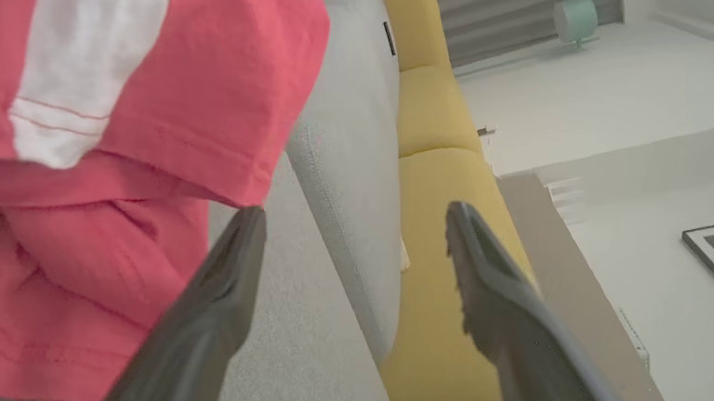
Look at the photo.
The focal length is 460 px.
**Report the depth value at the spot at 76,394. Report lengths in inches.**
5.5 in

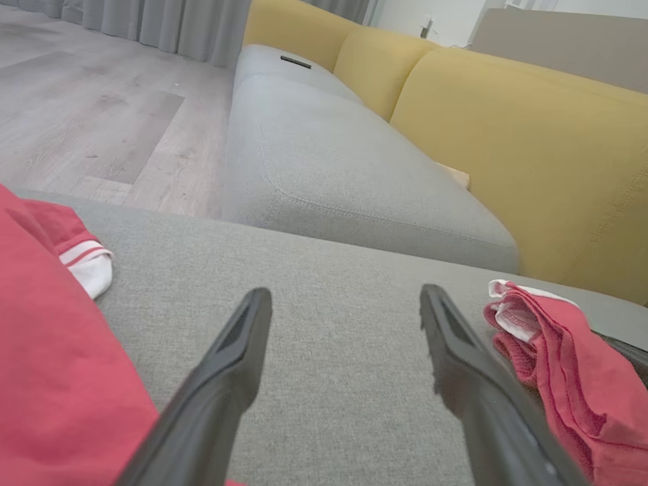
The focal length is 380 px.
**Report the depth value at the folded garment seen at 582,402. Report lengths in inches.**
9.0 in

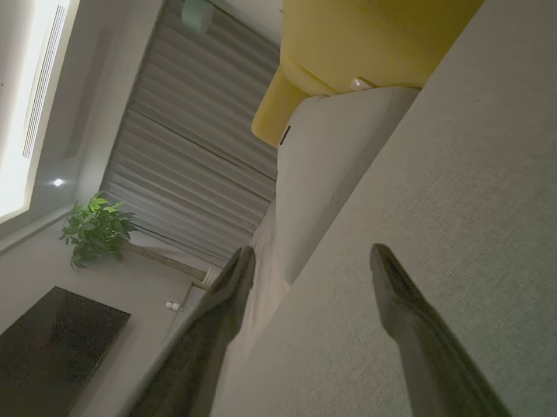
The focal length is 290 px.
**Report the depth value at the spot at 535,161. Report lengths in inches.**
6.7 in

